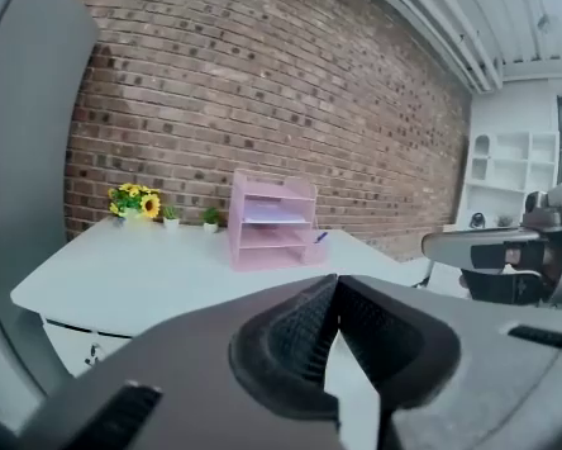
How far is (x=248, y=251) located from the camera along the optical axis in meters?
0.719

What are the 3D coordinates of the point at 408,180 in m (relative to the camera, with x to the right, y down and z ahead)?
(1.014, -0.330, 1.281)

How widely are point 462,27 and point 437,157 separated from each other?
1281mm

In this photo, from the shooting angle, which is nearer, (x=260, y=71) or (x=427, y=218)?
(x=260, y=71)

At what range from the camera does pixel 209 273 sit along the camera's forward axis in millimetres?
582

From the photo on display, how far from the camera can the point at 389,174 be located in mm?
1188

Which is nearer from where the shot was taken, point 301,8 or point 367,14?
point 301,8

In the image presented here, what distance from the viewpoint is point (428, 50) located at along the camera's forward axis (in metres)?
0.926

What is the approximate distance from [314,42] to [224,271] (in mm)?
1150

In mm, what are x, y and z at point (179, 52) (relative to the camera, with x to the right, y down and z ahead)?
(-493, -688, 607)

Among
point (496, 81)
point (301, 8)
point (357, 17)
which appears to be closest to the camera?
point (301, 8)

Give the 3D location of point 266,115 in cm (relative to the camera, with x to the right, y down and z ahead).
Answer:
(-8.9, -50.3, 82.0)

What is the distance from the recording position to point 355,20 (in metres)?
0.712

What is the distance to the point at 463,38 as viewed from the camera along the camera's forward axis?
65.0 cm

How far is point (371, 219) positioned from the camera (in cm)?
125.8

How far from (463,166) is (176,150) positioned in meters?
2.878

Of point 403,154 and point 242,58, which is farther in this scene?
point 403,154

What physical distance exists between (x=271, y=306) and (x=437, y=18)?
198.6 cm

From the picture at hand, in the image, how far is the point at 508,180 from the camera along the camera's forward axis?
108.7cm

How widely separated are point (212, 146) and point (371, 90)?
1012 millimetres

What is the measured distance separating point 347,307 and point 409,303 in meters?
0.041

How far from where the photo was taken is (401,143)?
3.752 feet

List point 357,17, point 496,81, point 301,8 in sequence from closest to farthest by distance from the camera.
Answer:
point 301,8
point 357,17
point 496,81
